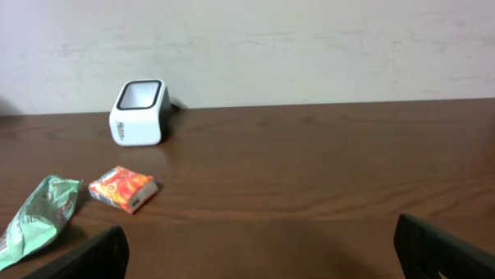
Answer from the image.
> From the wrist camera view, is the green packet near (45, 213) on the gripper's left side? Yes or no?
Yes.
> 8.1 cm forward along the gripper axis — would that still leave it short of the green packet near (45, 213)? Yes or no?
Yes.
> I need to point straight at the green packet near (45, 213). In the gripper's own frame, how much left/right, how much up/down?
Left by 23.3 cm / down by 11.9 cm.
